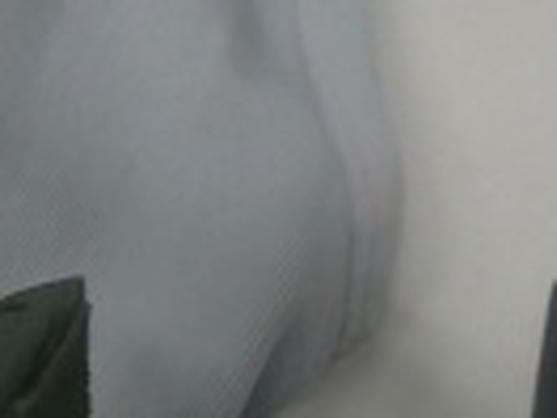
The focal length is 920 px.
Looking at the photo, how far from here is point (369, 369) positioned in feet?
0.528

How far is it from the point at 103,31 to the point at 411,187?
67 millimetres

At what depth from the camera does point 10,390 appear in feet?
0.243

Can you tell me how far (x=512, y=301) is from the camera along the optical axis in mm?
171

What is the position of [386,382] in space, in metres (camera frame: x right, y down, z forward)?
(0.019, 0.030, 0.160)

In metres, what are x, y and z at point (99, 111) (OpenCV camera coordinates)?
(-0.033, -0.017, 0.167)

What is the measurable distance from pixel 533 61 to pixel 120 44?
0.089 meters

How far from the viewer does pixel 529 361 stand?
0.164m

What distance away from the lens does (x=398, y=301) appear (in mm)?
169

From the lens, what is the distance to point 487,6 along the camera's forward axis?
0.213 metres

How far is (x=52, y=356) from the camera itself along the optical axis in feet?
0.270

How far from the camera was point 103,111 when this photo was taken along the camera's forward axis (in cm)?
16.7

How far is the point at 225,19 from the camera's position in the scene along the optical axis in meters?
0.179

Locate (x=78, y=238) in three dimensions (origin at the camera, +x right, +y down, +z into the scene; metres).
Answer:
(-0.033, 0.005, 0.150)

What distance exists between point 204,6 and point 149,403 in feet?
0.279
